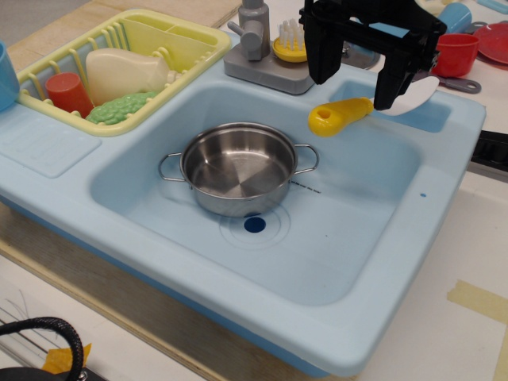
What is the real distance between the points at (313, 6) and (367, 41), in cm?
4.5
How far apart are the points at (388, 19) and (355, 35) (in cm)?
3.1
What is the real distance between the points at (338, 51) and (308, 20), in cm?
4.4
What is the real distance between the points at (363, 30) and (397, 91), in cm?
4.6
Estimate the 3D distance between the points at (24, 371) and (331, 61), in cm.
28.2
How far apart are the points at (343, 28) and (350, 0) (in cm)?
2.7
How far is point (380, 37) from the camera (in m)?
0.312
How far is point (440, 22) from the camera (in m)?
0.287
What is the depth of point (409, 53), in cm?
29.4
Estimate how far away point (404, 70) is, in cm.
30.2
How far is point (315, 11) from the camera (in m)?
0.328
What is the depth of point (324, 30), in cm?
32.7
